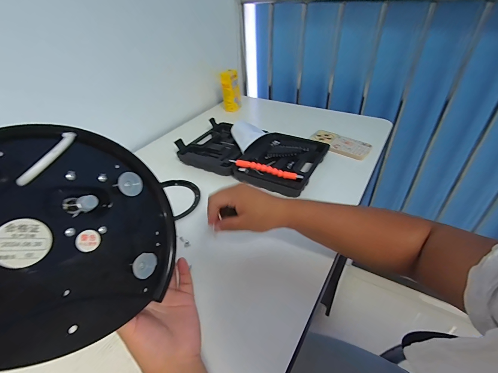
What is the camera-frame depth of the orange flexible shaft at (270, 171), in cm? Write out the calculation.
Opposite edges: (229, 160), (303, 178)
True size across the line of sight ≈ 16.7 cm
Apparent size = √((303 − 229)² + (178 − 160)²) = 76 px
Focal length ≈ 270 px
Distance from the camera = focal length × true size ÷ apparent size = 270 × 16.7 ÷ 76 = 59.3 cm
